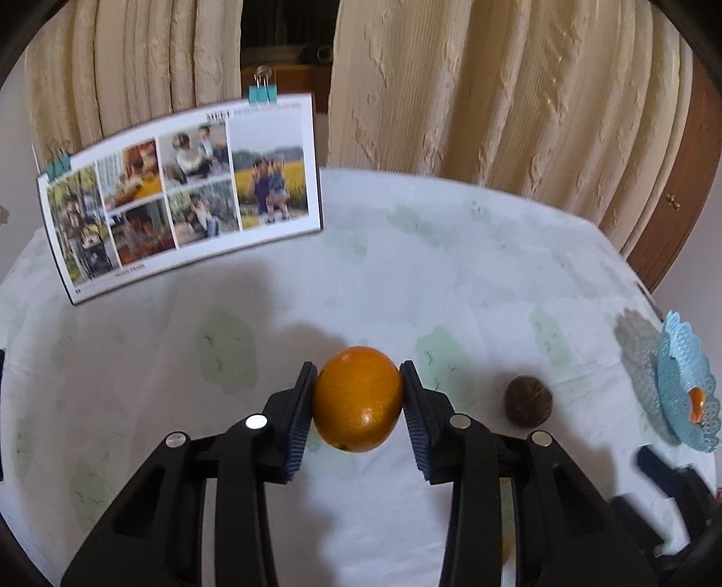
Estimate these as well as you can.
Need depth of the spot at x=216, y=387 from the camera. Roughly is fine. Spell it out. One hundred fifty-seven millimetres.
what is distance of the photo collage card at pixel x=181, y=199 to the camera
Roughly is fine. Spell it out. One hundred ninety-eight millimetres.
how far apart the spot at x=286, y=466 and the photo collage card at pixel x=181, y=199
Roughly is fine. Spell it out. Two hundred thirty-three millimetres.
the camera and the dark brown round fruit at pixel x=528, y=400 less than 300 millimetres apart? Yep.
